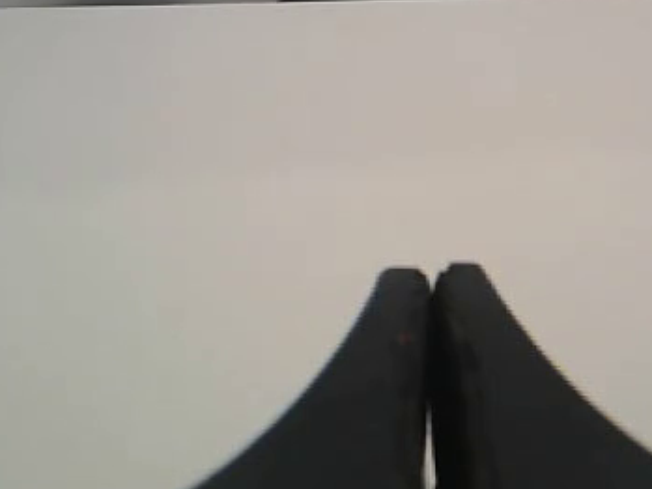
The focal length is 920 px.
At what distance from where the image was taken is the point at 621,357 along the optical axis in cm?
37.7

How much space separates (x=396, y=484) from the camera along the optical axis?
0.230ft

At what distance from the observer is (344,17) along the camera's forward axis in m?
0.653

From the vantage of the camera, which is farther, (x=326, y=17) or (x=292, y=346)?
(x=326, y=17)

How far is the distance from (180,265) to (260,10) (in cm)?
29.4

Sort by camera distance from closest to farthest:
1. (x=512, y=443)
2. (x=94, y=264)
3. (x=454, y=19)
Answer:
(x=512, y=443)
(x=94, y=264)
(x=454, y=19)

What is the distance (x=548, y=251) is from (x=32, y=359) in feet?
0.752

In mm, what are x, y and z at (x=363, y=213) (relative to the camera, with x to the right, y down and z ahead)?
(19, -15, 464)

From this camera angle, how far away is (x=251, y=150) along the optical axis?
1.695 ft

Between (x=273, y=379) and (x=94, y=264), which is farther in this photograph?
(x=94, y=264)

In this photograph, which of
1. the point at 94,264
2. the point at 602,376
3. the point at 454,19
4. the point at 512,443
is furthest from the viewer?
the point at 454,19

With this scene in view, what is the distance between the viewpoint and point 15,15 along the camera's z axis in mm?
679

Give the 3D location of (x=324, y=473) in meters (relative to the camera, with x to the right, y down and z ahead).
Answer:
(0.000, 0.017, 0.072)

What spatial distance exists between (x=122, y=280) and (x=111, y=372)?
0.185 feet

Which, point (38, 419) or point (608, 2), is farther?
point (608, 2)

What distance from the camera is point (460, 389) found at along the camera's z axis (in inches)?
3.50

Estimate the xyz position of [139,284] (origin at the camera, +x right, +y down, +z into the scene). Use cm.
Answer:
(-8.3, 1.7, 43.3)

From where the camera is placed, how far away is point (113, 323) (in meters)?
0.415

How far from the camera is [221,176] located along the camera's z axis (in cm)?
49.8

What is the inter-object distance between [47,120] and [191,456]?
0.273m

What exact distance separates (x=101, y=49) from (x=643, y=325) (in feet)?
1.341

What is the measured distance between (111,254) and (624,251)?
242 millimetres

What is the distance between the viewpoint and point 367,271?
0.429 m
